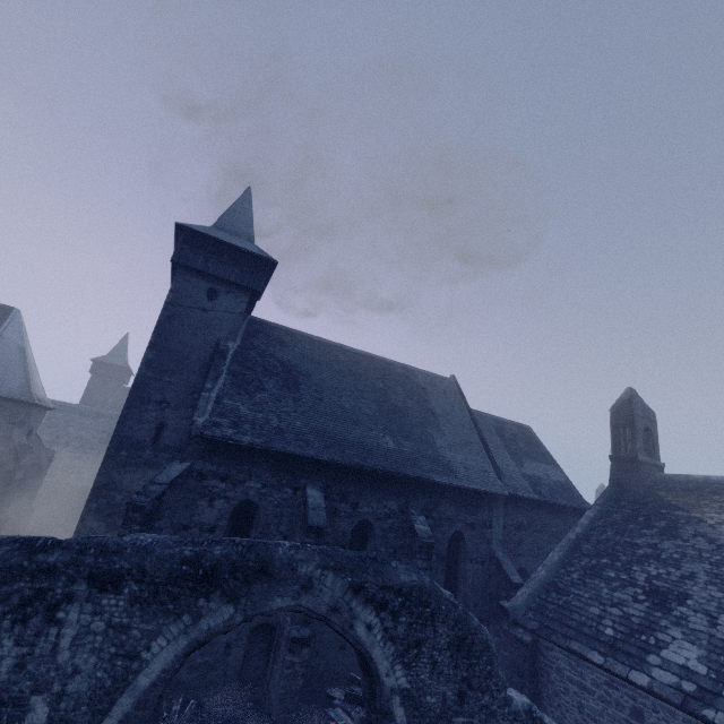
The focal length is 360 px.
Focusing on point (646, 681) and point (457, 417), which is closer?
point (646, 681)

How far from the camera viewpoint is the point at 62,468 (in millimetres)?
28250

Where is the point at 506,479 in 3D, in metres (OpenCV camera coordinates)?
(6.94, 5.63, 17.41)

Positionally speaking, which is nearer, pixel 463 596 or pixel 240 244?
pixel 463 596

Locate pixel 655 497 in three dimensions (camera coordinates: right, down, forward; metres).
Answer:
(12.06, 5.55, 14.87)

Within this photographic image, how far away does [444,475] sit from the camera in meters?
15.1

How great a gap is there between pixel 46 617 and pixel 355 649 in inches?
251

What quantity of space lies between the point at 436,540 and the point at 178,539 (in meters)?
10.2

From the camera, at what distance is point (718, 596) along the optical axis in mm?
10328

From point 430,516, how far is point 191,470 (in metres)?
9.18

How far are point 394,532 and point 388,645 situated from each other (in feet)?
17.9

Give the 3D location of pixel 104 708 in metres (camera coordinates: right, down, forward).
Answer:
(-4.65, 6.26, 6.54)

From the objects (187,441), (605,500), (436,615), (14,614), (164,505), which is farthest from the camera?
(605,500)

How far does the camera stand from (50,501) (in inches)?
1060

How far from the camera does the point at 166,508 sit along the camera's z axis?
10539 millimetres

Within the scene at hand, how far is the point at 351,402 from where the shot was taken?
1617cm

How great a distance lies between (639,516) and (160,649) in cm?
1669

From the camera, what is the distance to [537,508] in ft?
57.4

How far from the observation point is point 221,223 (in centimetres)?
1733

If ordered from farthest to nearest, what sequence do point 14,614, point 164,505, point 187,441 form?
1. point 187,441
2. point 164,505
3. point 14,614

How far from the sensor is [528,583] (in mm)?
13914

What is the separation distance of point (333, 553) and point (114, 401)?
4699 centimetres

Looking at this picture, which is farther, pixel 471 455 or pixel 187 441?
pixel 471 455
